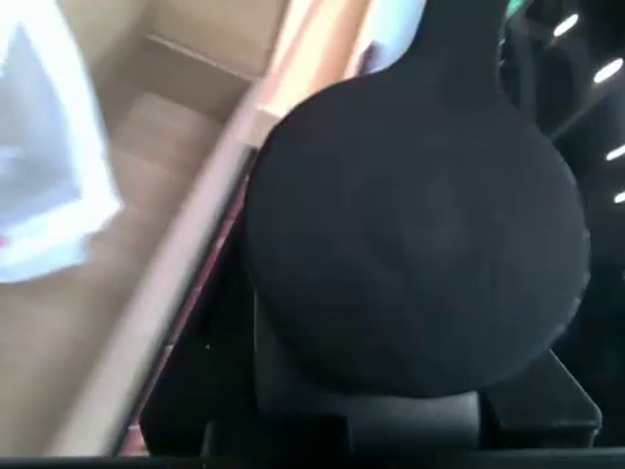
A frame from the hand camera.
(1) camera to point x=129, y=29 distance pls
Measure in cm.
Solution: 68.3
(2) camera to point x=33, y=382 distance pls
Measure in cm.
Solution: 57.6
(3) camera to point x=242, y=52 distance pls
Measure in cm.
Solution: 84.2
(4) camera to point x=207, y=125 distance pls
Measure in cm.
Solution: 88.2
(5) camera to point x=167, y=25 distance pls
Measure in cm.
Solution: 82.4
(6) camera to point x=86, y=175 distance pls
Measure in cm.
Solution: 50.8
